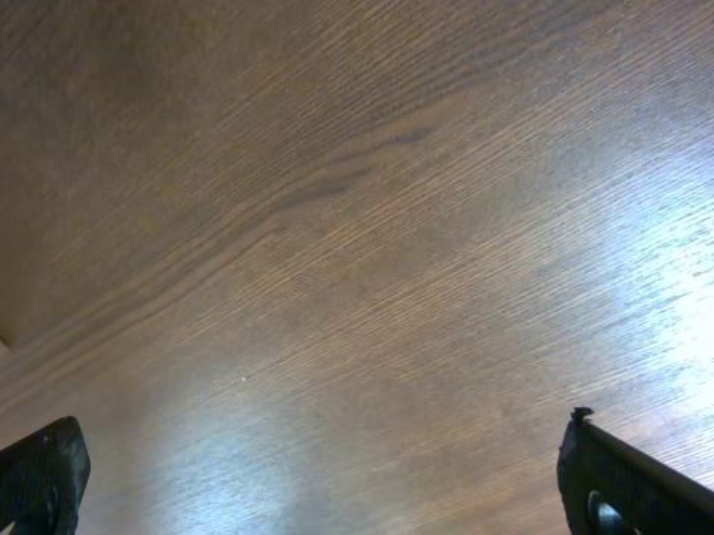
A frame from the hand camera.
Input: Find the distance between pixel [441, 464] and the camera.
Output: From the viewpoint of this photo, pixel [441, 464] is 0.338 m away.
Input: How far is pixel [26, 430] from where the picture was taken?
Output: Pixel [26, 430] sits 0.370 m from the camera.
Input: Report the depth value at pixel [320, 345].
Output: The z-distance from the camera to pixel [320, 345] is 0.312 m.
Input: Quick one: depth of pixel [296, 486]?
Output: Pixel [296, 486] sits 0.360 m from the camera.
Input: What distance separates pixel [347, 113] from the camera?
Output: From where the picture was taken, pixel [347, 113] is about 0.258 m away.
